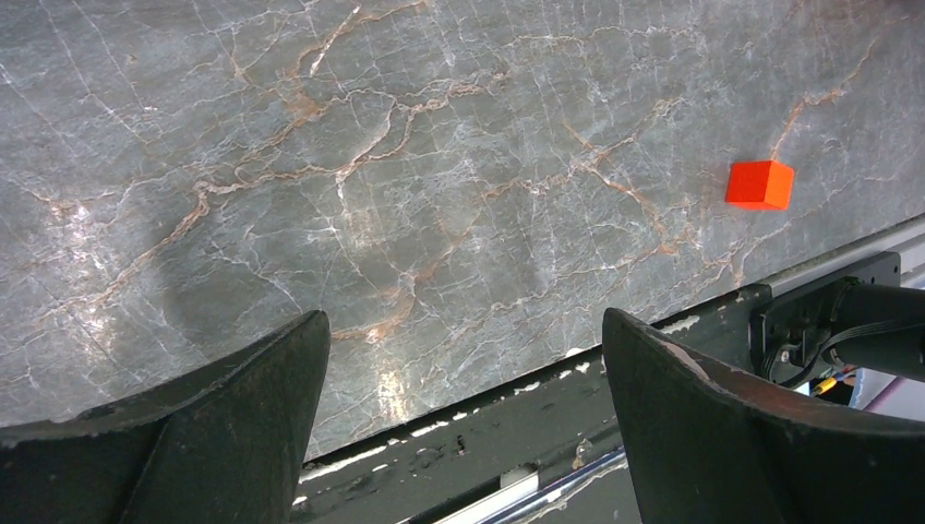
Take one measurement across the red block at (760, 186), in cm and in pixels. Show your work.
Real span ≈ 2.9 cm
Opposite edges: (760, 161), (760, 210)
Apparent span = 210 - 161 = 49 px
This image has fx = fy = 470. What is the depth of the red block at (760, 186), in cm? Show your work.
Depth = focal length × real span / apparent span = 470 × 2.9 / 49 = 27.8 cm
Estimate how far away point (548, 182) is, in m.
0.230
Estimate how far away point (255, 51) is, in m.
0.165
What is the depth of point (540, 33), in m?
0.219
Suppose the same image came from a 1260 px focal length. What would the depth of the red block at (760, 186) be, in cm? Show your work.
Depth = focal length × real span / apparent span = 1260 × 2.9 / 49 = 74.6 cm
